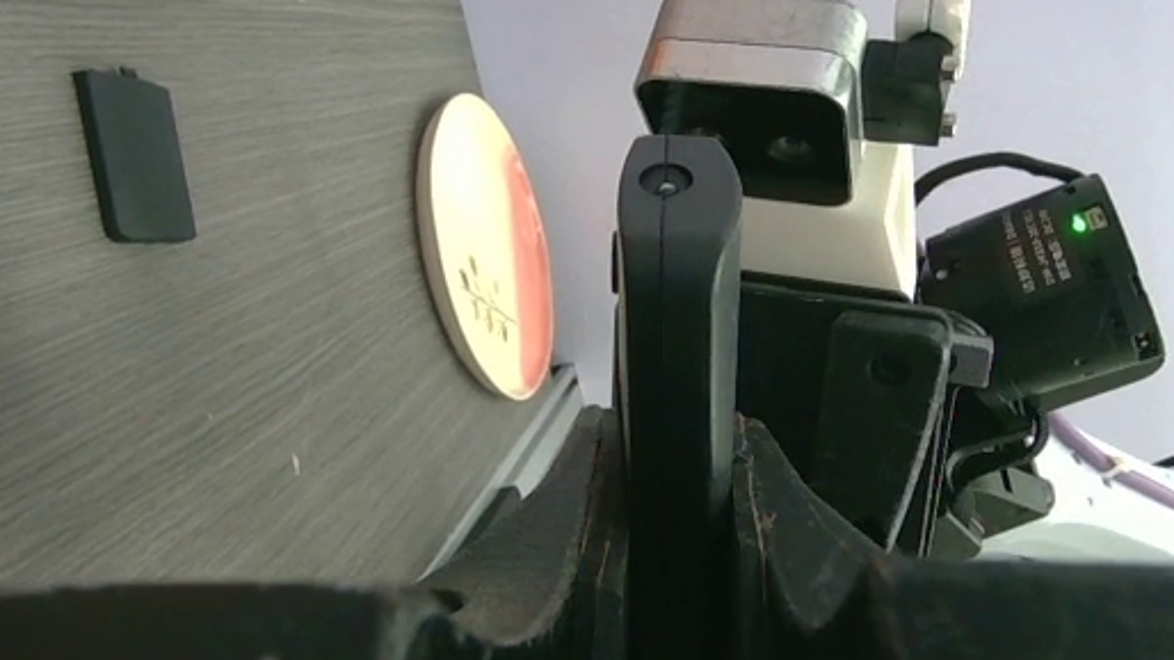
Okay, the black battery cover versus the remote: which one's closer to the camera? remote
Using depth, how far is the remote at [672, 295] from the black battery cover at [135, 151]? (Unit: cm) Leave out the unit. 29
